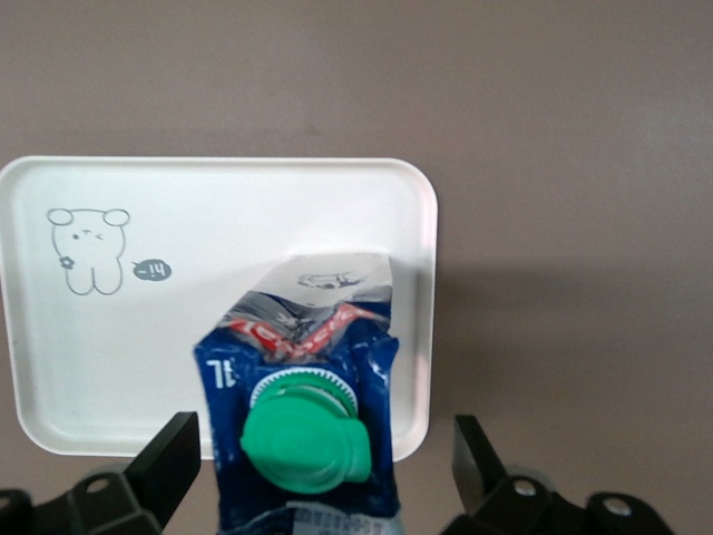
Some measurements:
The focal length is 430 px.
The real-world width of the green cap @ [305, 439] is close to 3.2 cm.
